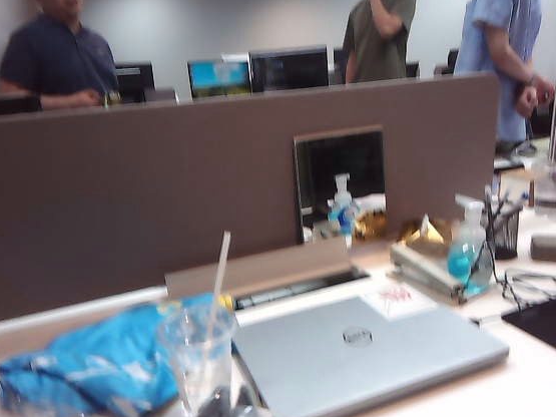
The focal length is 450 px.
the surface at [385, 105] distance to camera	0.924m
the surface at [325, 263] range from camera	0.916m
nearest to cam (the surface at [57, 87]|the surface at [137, 127])	the surface at [137, 127]
camera-to-surface at [369, 388] distance	0.528m
